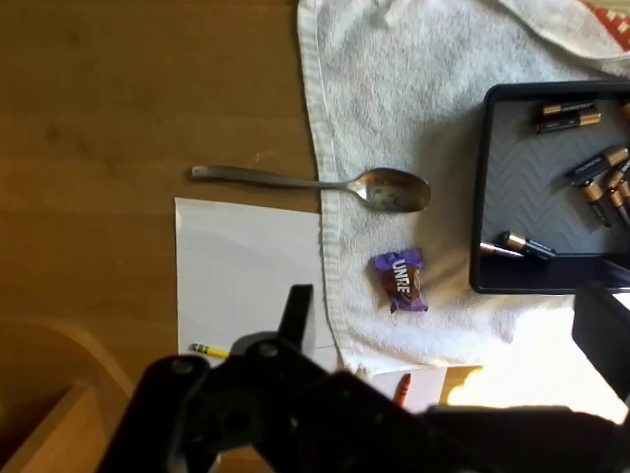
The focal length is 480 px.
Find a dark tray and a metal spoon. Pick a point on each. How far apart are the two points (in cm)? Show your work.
Dark tray: pixel (480, 191), depth ~ 37.5 cm
Metal spoon: pixel (393, 191), depth ~ 41.6 cm
Gap in the image plane ~ 6.5 cm
Depth gap = 41.6 - 37.5 = 4.1 cm
Total distance = sqrt(gap in the image plane**2 + depth gap**2) = sqrt(6.5**2 + 4.1**2) = 7.7 cm
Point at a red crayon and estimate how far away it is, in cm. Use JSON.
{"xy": [403, 389], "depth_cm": 51.5}
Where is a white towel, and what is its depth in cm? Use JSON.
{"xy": [393, 98], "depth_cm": 39.6}
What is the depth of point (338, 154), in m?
0.414
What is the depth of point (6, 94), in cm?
40.5
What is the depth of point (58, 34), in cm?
38.5
